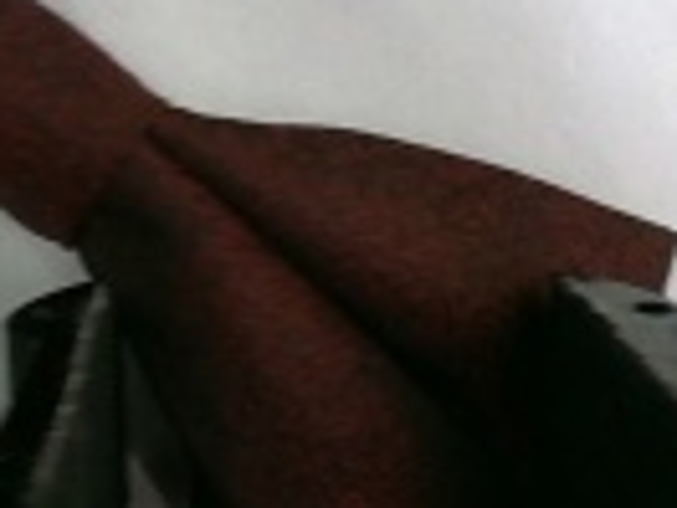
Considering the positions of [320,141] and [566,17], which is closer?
[320,141]

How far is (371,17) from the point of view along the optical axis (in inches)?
4.73

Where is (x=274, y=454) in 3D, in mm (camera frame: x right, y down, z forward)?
(-5, 15, 82)

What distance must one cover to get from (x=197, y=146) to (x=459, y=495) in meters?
0.034

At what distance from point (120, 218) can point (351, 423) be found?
2.4cm

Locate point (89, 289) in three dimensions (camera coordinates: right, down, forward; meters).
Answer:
(-0.021, 0.003, 0.090)

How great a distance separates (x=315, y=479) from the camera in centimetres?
8.1

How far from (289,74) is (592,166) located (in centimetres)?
3.3

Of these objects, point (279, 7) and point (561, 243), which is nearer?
point (561, 243)

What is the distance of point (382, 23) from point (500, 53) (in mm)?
13

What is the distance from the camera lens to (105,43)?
0.113 metres

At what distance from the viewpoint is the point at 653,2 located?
0.417ft

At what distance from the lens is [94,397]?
0.260ft

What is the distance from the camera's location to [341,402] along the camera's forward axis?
0.084 meters

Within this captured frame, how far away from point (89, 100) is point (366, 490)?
0.038 m

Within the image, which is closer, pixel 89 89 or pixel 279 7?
pixel 89 89

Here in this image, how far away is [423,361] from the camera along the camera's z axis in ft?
0.290

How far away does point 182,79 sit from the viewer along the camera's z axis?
11.4 centimetres

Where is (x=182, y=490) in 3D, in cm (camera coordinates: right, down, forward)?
(-1.4, 2.1, 9.7)

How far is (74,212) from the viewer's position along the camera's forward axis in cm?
8.9

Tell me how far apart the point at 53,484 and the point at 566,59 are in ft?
0.261
